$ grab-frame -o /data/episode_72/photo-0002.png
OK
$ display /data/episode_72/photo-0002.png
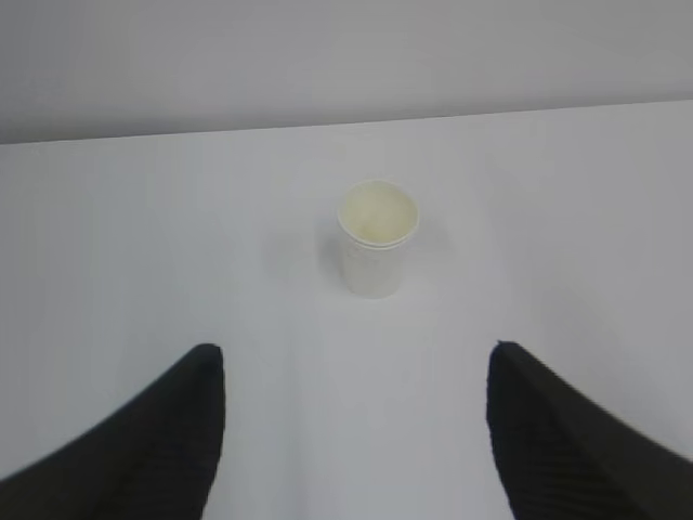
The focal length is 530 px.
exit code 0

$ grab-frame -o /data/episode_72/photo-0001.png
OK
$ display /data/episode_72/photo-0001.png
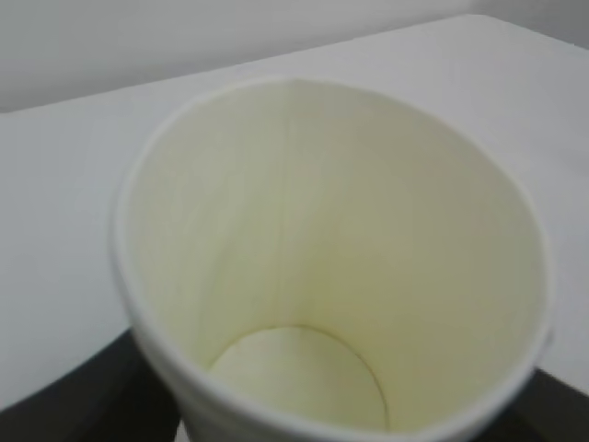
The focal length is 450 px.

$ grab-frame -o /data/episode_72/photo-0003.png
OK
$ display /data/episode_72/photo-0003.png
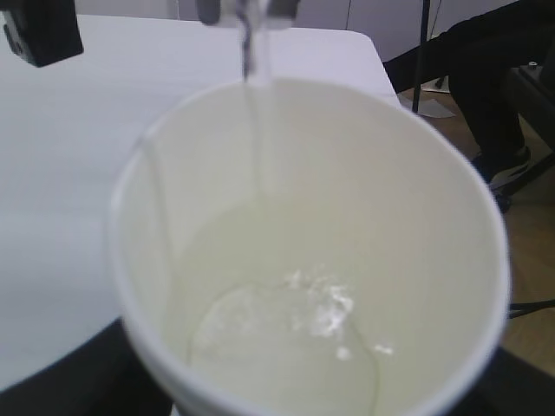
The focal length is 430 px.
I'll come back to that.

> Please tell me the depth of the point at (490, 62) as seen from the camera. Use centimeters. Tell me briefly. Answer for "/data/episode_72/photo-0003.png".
Roughly 120.3 cm from the viewpoint.
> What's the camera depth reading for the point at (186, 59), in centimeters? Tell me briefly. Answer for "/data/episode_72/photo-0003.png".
The depth is 44.0 cm.
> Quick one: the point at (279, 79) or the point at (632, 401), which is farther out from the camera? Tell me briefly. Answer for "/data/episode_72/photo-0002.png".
The point at (279, 79) sits farther back.
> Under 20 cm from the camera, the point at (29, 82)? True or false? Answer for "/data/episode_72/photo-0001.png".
False.
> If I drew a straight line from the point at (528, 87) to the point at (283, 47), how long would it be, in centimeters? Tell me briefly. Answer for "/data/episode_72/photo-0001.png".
Estimated: 25.4 cm.
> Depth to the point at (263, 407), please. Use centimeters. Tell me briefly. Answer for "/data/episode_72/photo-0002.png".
Depth: 41.1 cm.
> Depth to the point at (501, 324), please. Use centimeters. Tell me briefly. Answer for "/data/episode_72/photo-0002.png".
It's roughly 46.9 cm from the lens.
